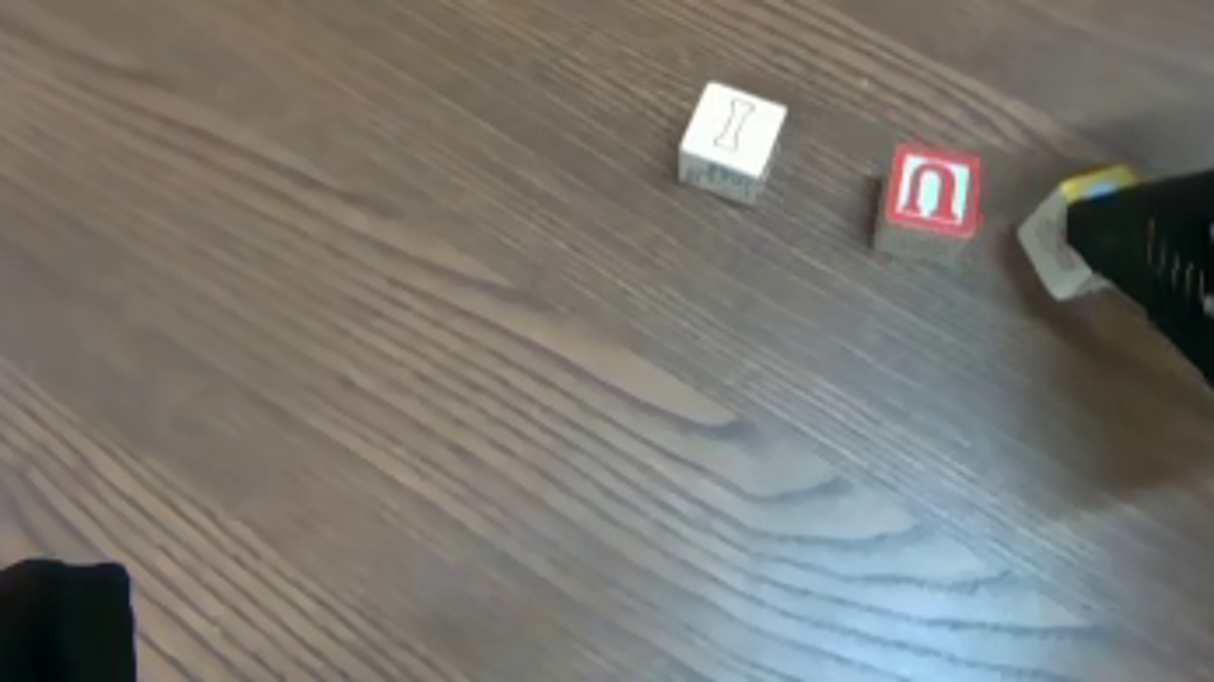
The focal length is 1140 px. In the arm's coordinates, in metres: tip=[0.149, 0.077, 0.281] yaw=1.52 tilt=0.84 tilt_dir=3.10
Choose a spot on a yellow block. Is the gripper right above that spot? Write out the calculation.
Yellow block: pixel (1054, 246)
Spot straight below the gripper: (648, 668)
Offset right in the picture ≈ 0.139 m
Offset up in the picture ≈ 0.136 m
Picture right, in the arm's axes = (cos(yaw), sin(yaw)) = (cos(1.52), sin(1.52)) = (0.051, 0.999)
Picture up, in the arm's axes = (-sin(yaw), cos(yaw)) = (-0.999, 0.051)
Move = offset right × picture right + offset up × picture up = 0.139 × (0.051, 0.999) + 0.136 × (-0.999, 0.051) = (-0.129, 0.146) m
New position = tip + move = (0.149, 0.077) + (-0.129, 0.146) = (0.020, 0.223) m
Distance to move = √((-0.129)² + 0.146²) = 0.195 m
Lined up (within 0.02 m)? 0.195 ≥ 0.02, so no
